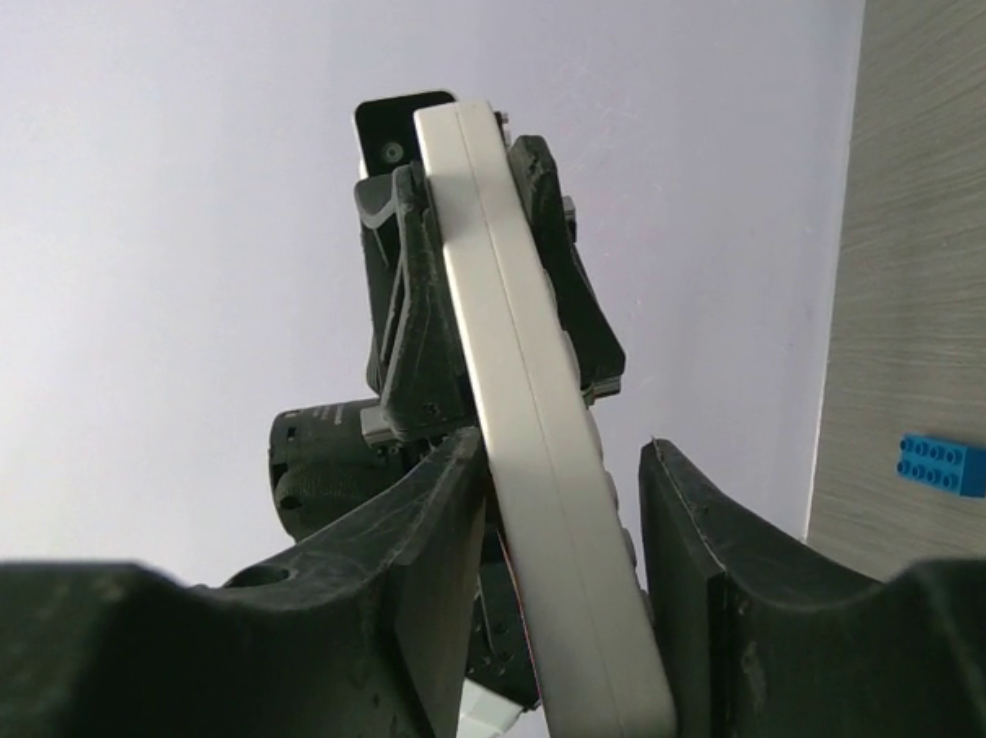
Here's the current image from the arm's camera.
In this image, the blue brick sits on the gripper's right.
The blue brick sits 463 mm from the camera.
